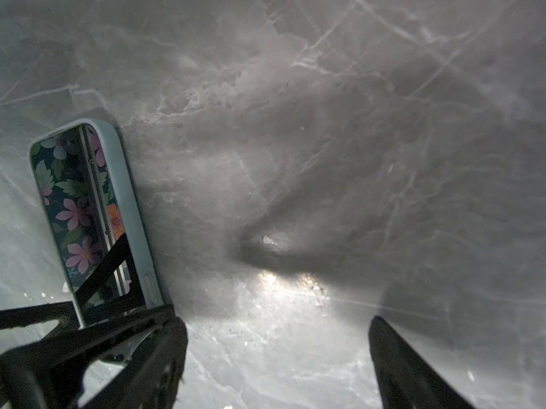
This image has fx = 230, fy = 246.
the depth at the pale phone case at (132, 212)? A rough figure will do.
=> 5 inches
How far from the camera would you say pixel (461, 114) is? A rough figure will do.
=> 3 inches
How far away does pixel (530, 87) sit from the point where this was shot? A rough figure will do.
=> 3 inches
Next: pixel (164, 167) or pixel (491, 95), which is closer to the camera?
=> pixel (491, 95)
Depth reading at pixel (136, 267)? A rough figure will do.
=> 6 inches
